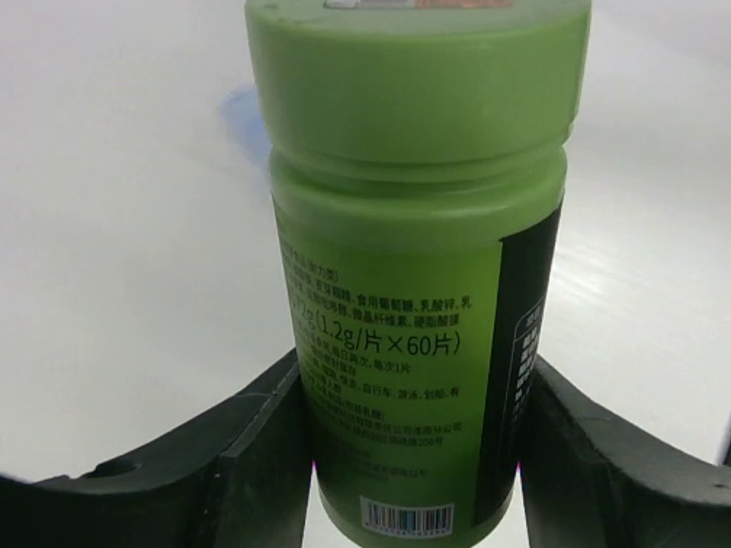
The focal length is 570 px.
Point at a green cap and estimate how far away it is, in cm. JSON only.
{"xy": [396, 63], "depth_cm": 6.3}
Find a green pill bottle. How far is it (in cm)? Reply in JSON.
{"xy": [419, 85], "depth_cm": 6.4}
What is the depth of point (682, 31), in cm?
38.0
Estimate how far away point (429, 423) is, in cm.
9.7
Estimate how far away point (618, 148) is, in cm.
36.2
